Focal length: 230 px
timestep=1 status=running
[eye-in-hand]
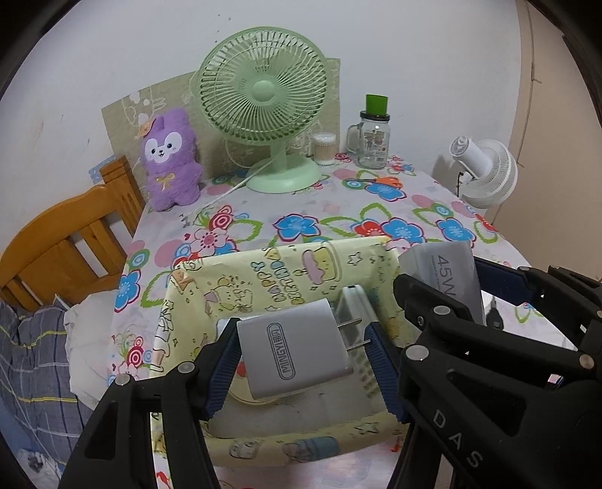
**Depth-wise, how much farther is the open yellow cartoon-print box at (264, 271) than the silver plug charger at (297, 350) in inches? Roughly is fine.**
4 inches

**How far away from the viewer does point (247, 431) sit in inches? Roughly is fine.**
6 inches

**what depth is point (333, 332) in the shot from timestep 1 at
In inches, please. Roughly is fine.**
4 inches

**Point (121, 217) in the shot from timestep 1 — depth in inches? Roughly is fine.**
18 inches

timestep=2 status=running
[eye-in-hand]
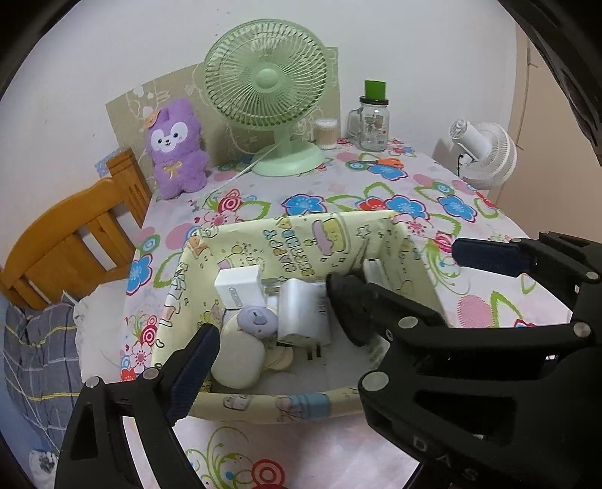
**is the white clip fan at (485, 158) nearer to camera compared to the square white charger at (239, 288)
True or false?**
false

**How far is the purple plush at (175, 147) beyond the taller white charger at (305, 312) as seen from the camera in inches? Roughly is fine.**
7 inches

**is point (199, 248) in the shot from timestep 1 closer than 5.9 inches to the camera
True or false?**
false

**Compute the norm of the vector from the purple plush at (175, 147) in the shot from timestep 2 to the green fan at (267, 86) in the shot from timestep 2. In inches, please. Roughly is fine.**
9 inches

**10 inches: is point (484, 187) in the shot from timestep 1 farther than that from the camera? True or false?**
true

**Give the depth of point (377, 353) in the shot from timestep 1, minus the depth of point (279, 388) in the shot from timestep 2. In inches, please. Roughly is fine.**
-4 inches

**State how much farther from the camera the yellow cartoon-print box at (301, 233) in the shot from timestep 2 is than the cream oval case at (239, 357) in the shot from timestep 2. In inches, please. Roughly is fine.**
1 inch

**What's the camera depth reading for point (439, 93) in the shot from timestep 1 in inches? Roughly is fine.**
21 inches

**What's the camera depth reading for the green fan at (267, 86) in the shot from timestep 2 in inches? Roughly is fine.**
11 inches

